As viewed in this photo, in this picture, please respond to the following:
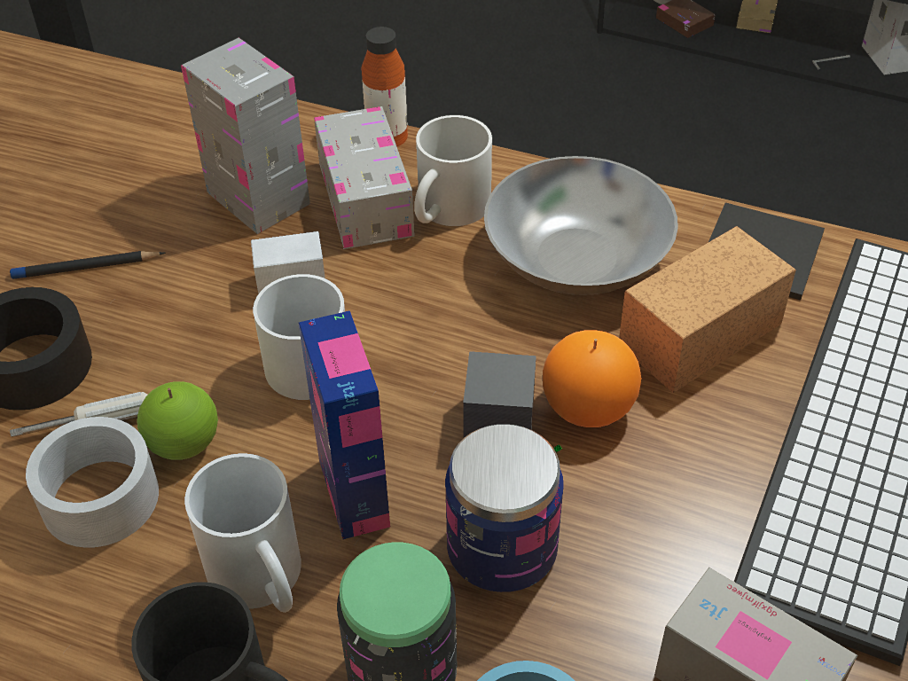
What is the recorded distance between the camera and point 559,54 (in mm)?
2484

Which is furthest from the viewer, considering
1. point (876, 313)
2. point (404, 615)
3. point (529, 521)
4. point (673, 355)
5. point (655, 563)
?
point (876, 313)

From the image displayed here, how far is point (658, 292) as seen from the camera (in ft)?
3.500

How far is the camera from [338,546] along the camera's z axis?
979 millimetres

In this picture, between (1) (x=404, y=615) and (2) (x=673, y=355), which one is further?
(2) (x=673, y=355)

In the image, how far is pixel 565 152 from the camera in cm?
227.4

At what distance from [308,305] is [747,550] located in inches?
17.00

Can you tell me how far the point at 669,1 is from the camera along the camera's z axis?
8.342 feet

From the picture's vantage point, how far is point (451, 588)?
2.754 feet

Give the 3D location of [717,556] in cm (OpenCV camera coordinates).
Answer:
(20.7, 17.0, 96.9)

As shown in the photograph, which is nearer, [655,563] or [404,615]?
[404,615]

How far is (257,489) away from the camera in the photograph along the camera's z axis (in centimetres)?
94.8

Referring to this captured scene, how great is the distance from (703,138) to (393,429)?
1415mm

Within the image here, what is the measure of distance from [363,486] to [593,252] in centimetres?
38.5

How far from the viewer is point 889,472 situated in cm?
100.2

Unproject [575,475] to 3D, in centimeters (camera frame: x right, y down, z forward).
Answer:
(10.1, 11.2, 102.3)

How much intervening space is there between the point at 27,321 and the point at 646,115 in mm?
1494
